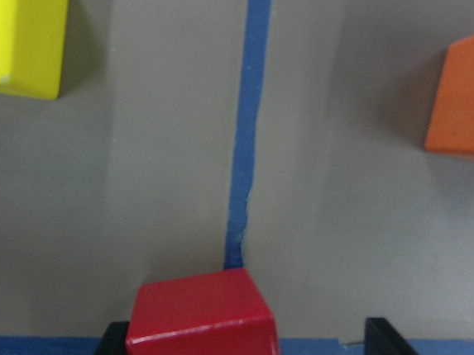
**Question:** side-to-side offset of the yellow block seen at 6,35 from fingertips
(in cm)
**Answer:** left by 7.0

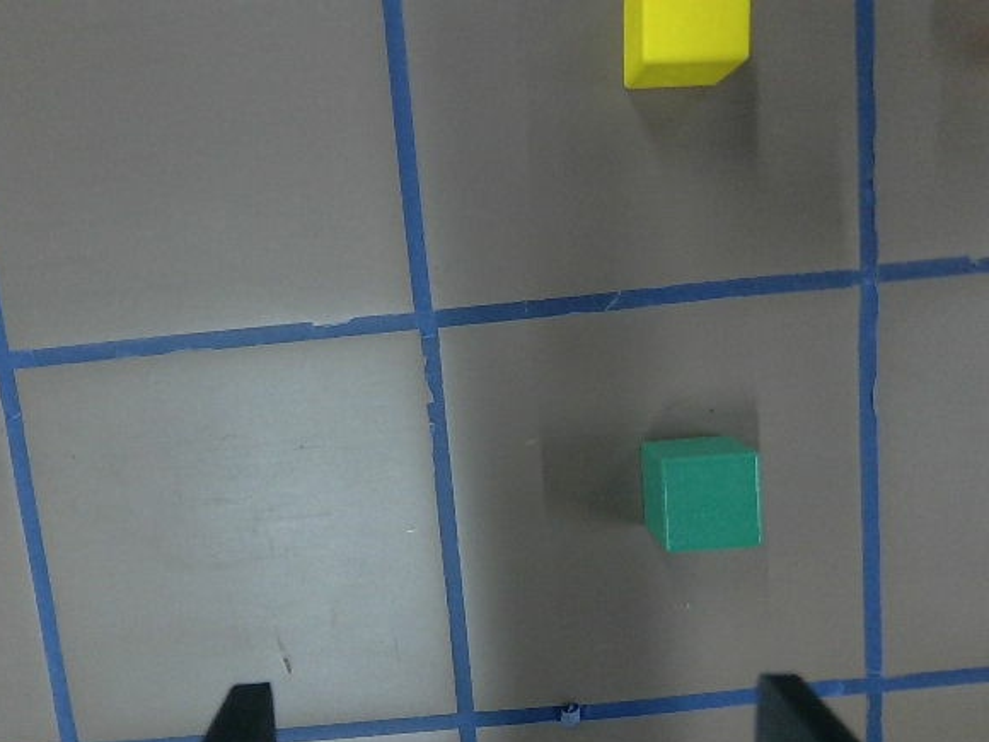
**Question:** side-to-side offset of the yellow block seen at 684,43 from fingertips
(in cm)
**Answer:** right by 9.5

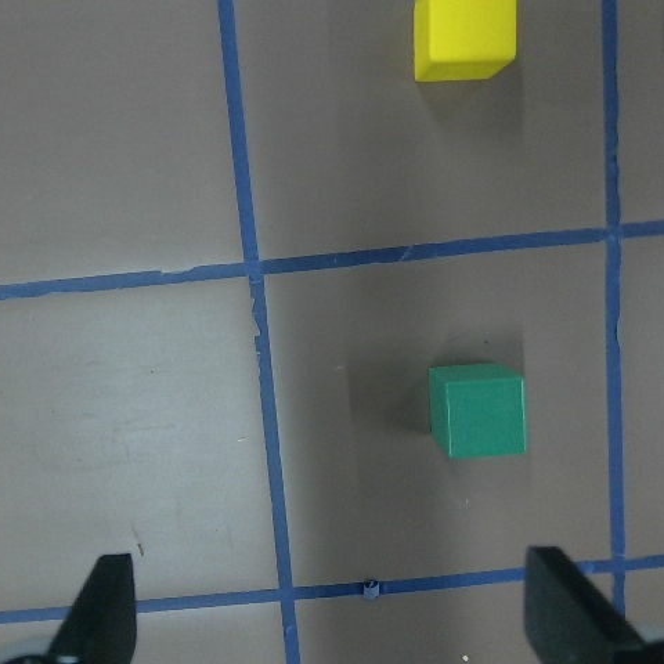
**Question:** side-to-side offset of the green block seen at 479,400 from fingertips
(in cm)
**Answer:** right by 11.2

